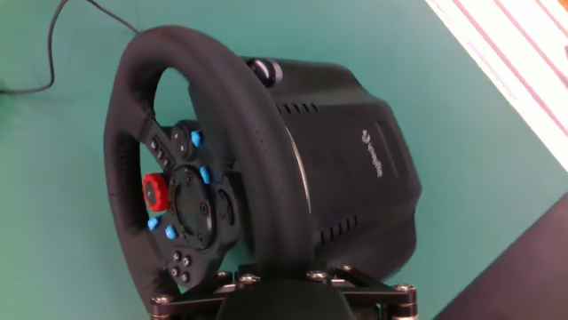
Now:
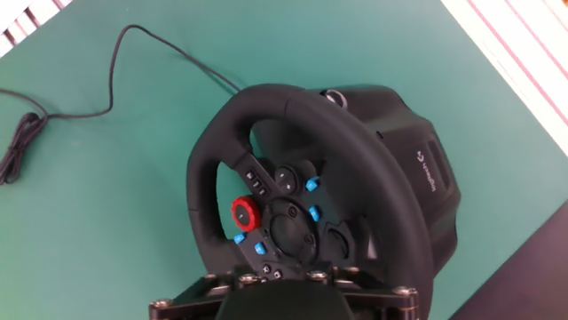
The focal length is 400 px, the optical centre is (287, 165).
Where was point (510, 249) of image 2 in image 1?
[486, 258]
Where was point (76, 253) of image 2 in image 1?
[6, 237]
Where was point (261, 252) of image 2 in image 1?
[171, 236]
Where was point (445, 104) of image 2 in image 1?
[413, 91]
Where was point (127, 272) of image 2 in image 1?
[55, 260]
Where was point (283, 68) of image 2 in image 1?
[237, 47]
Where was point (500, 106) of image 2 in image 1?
[476, 95]
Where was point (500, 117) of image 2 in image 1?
[475, 107]
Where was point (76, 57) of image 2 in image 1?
[27, 32]
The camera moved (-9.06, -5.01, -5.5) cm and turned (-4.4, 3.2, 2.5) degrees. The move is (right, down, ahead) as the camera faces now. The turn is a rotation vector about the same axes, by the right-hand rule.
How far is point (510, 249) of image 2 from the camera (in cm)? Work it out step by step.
In image 1: (486, 258)
Lens distortion: small
With the camera's turn undone = (486, 258) rotated by (4.4, -3.2, -2.5) degrees = (459, 216)
Shift in x = 459 - 510 = -51 px
Pixels from centre = 459 - 287 = 172 px
Depth = (focal length · move right - pixels from centre · move ahead) / shift = (400 · (-9.06) - 172 · (-5.5)) / (-51) = (-3624 - (-946)) / (-51) = -2678 / (-51) = 52.5 cm
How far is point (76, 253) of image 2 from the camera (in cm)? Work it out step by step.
In image 1: (6, 237)
Lens distortion: small
With the camera's turn undone = (6, 237) rotated by (4.4, -3.2, -2.5) degrees = (-22, 221)
Shift in x = -22 - 76 = -98 px
Pixels from centre = -22 - 287 = -309 px
Depth = (focal length · move right - pixels from centre · move ahead) / shift = (400 · (-9.06) - (-309) · (-5.5)) / (-98) = (-3624 - 1699.5) / (-98) = -5323.5 / (-98) = 54.3 cm
